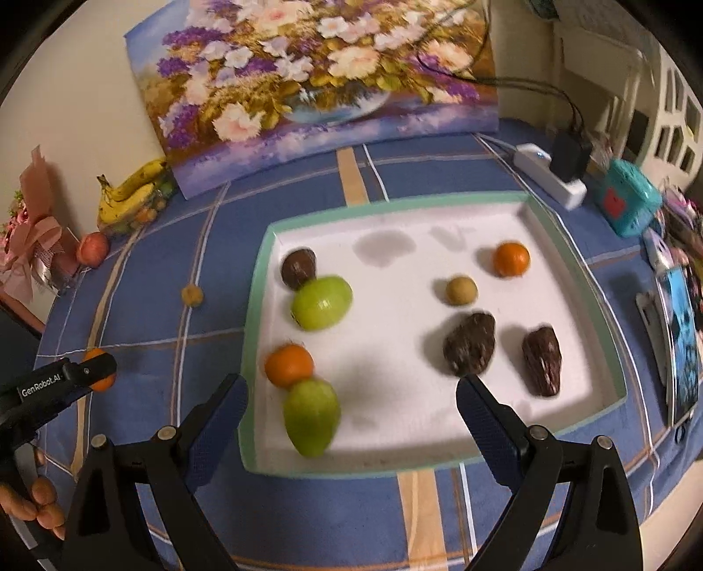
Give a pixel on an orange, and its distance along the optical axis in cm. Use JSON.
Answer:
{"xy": [289, 365], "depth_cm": 17.6}

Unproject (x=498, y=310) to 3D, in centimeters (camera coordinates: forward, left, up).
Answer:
(20.1, -12.3, -0.7)

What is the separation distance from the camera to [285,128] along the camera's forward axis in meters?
0.348

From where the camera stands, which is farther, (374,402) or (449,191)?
(449,191)

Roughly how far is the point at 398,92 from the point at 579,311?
0.382 meters

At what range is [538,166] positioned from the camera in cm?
26.4

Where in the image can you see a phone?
[681, 347]

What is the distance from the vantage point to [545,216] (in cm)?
21.4

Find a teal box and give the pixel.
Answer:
(631, 202)

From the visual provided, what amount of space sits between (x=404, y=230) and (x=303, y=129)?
250mm

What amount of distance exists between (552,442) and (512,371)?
0.132m

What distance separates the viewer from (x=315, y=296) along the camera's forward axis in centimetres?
19.7

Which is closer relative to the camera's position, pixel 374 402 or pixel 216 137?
pixel 374 402

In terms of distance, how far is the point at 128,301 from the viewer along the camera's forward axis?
29.5 cm

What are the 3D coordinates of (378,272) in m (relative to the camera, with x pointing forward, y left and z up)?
(0.241, -0.026, 0.026)

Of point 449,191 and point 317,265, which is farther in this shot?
point 449,191

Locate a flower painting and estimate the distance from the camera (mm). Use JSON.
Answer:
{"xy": [325, 79], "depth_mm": 297}

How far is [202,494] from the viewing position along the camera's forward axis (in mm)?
158

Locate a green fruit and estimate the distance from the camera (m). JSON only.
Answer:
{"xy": [311, 415], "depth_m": 0.152}

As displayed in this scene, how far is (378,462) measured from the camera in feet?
0.527

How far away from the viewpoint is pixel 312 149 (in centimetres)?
37.9

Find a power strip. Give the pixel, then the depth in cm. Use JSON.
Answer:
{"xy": [549, 176], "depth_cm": 25.3}

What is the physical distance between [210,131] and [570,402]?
0.564 m
